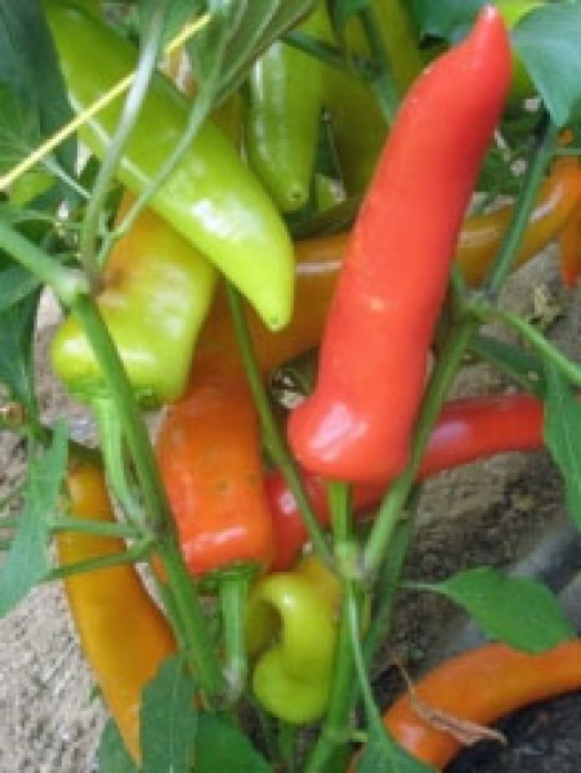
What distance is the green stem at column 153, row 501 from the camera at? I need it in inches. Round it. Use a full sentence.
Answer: The green stem at column 153, row 501 appears at a camera distance of 27 inches.
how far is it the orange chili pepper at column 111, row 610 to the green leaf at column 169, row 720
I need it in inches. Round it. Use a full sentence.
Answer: The green leaf at column 169, row 720 lies at a distance from the orange chili pepper at column 111, row 610 of about 3 inches.
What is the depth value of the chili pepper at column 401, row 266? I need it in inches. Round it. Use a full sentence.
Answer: The range from the camera to the chili pepper at column 401, row 266 is 26 inches.
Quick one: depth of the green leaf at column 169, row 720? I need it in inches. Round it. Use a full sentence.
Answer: Seen from the camera, the green leaf at column 169, row 720 lies at a depth of 28 inches.
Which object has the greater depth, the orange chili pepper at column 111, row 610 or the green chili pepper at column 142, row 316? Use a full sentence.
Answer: For the orange chili pepper at column 111, row 610 versus the green chili pepper at column 142, row 316, the deeper object is the orange chili pepper.
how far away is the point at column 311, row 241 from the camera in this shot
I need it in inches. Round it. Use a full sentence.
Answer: From the lens, the point at column 311, row 241 is about 29 inches away.
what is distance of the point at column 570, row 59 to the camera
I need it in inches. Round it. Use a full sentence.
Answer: The point at column 570, row 59 has a depth from the camera of 25 inches.
